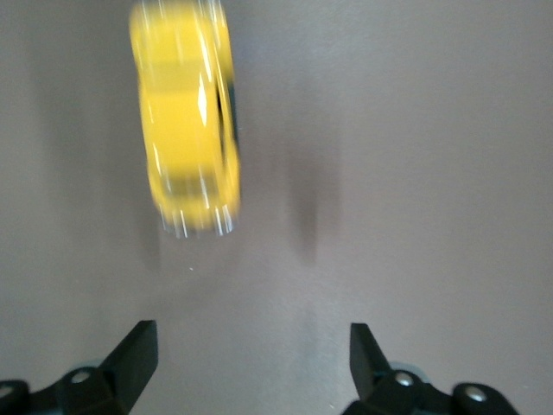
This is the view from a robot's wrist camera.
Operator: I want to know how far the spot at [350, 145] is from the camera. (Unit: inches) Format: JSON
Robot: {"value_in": 7.3}
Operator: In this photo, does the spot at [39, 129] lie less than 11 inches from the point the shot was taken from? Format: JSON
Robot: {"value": true}
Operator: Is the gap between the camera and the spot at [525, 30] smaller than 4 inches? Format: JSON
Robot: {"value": false}
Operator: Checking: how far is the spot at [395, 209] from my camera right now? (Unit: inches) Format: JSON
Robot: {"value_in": 7.6}
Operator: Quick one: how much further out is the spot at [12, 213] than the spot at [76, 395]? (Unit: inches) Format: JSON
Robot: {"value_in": 3.2}
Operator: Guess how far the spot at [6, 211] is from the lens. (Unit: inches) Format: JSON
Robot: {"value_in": 7.0}
